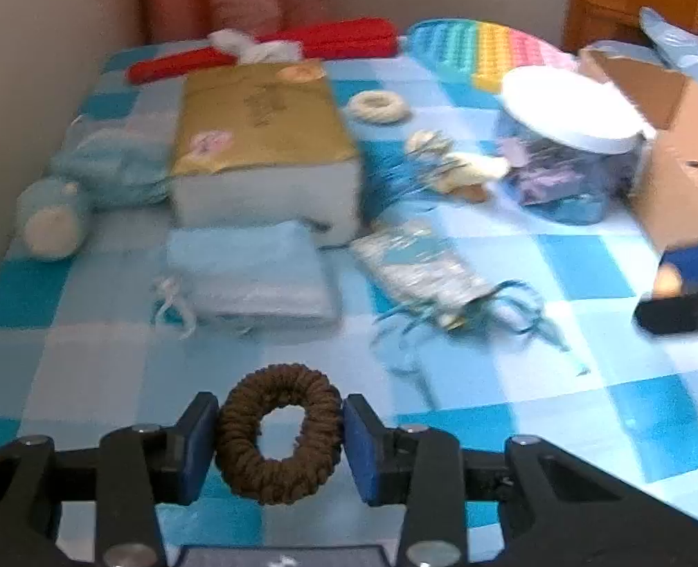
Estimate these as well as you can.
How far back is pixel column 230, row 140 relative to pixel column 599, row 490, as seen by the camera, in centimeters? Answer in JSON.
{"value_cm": 17.5}

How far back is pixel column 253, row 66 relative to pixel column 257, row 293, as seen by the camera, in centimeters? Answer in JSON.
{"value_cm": 8.9}

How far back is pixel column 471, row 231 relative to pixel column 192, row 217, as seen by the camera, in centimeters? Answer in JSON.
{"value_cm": 5.2}

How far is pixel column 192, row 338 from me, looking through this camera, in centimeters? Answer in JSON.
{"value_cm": 24.1}

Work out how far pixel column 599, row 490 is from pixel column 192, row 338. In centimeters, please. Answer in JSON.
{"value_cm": 20.2}

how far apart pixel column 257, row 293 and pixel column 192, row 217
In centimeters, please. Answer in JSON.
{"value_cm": 6.0}

